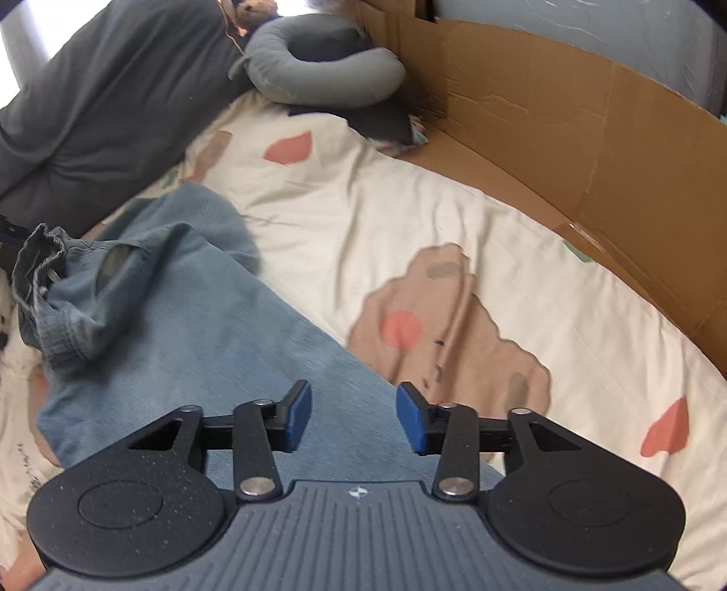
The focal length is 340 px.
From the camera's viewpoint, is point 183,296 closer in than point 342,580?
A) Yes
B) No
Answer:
B)
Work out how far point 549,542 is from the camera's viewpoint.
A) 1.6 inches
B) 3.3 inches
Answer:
A)
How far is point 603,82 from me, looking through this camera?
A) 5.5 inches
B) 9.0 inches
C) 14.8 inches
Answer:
B)
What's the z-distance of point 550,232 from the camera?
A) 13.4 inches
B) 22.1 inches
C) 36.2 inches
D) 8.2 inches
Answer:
A)
